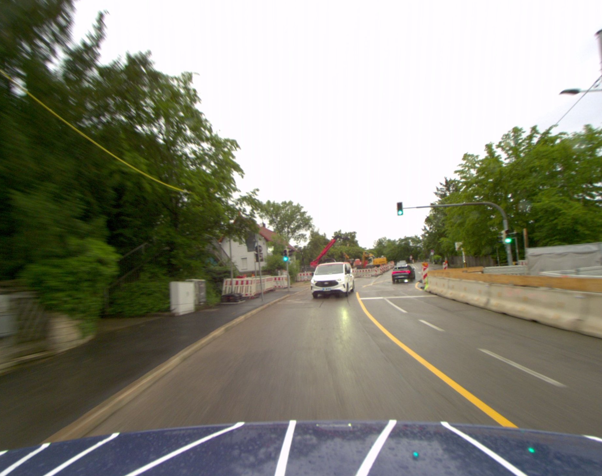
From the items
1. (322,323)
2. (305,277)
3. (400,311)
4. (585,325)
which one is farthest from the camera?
(305,277)

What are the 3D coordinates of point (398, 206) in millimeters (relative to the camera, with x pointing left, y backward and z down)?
(-6926, -21684, -2163)

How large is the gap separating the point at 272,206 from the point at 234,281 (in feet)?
164

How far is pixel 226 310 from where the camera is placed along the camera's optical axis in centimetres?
1215

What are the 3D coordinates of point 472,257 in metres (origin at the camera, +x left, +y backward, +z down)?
(-19.10, -33.49, 2.30)

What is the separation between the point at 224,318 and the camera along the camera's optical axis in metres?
9.75

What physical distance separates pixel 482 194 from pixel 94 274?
86.9ft

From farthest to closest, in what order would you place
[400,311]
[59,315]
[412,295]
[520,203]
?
[520,203]
[412,295]
[400,311]
[59,315]

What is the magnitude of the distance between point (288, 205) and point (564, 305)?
204ft

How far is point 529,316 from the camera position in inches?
294

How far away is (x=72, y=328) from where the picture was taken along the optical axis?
5.94m

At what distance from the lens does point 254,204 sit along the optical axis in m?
13.5

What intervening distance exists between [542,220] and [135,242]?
27.8m

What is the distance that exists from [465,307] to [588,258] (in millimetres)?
6812

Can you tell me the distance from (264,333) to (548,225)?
21869mm

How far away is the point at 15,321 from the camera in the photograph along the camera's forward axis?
4918mm

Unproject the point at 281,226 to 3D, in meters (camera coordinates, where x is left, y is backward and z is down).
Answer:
(4.28, -62.26, -2.07)

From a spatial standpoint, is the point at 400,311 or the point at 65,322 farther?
the point at 400,311

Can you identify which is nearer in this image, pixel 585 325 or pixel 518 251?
pixel 585 325

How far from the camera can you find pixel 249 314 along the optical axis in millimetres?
10744

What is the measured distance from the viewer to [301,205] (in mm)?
66744

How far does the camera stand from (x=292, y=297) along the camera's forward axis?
57.2ft

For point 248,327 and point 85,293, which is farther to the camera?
point 248,327
